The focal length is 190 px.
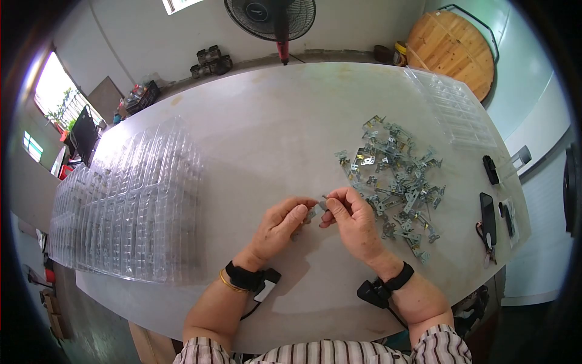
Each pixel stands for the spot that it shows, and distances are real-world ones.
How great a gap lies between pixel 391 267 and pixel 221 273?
302mm

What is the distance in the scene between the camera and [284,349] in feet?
0.73

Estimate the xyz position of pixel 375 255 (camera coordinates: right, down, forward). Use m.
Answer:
(0.130, 0.107, 0.267)

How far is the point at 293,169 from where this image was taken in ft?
1.45

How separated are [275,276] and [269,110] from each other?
46.0 centimetres

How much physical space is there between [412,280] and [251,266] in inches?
11.55

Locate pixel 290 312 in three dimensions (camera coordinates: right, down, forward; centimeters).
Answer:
(-0.7, 25.1, 32.2)

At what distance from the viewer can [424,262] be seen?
31.6 centimetres

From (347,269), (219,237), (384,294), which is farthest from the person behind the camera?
(219,237)

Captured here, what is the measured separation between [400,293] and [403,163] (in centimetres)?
32.0

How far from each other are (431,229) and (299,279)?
1.093ft

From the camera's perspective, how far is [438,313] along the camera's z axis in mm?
217

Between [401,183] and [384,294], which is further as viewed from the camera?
[401,183]

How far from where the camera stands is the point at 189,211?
0.36 m

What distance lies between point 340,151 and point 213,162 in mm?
335

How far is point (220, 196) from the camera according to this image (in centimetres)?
43.3

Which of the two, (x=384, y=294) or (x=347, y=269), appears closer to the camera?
(x=384, y=294)

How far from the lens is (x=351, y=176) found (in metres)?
0.42

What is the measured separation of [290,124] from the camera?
0.51 m

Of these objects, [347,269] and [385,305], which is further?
[347,269]

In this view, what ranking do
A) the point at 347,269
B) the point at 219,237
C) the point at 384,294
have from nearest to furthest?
1. the point at 384,294
2. the point at 347,269
3. the point at 219,237

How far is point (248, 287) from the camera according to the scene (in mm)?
310

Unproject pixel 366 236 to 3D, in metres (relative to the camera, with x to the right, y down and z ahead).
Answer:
(0.113, 0.075, 0.273)
